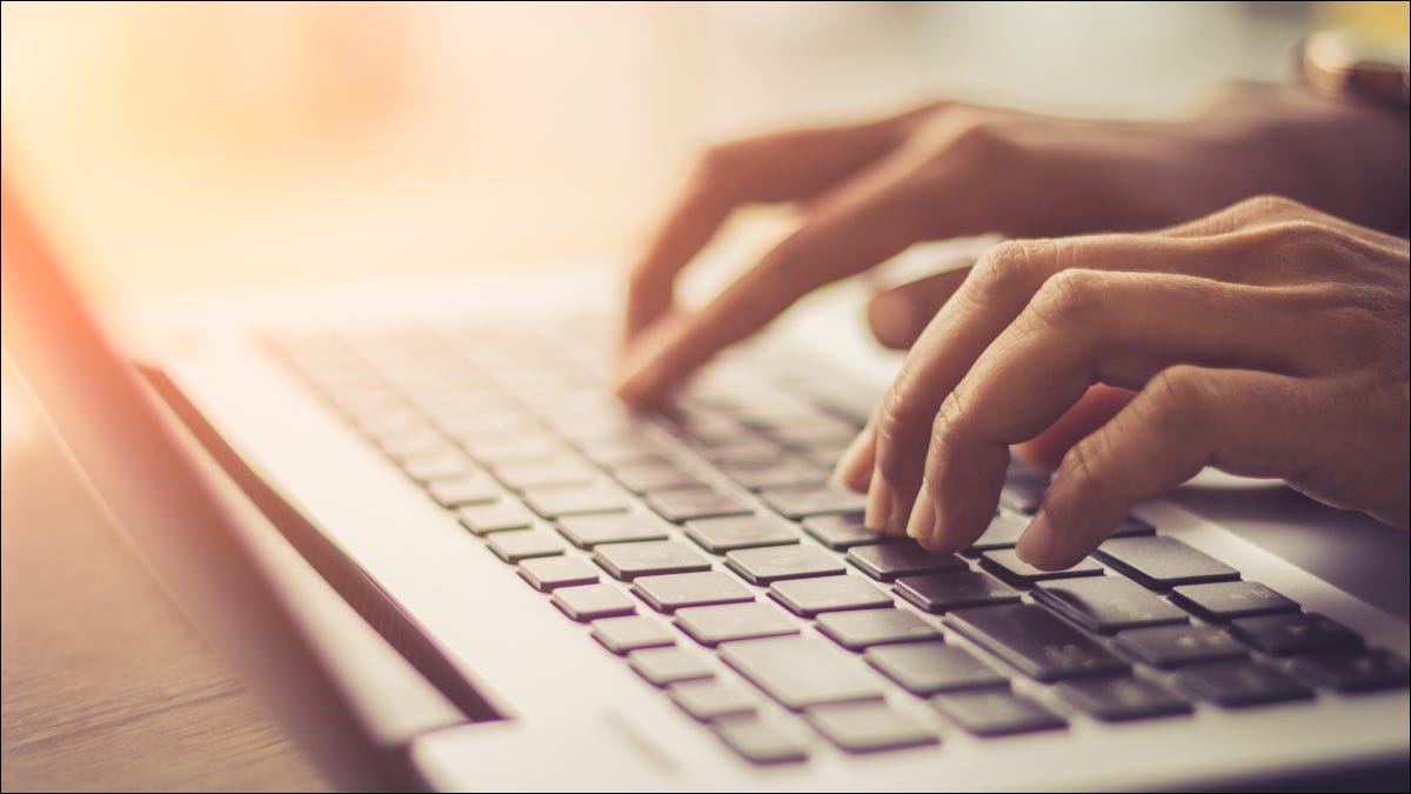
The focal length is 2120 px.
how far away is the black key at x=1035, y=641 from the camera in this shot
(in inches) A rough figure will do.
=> 13
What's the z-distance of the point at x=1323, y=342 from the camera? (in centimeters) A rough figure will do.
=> 38
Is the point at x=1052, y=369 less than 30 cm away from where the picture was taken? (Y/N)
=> N
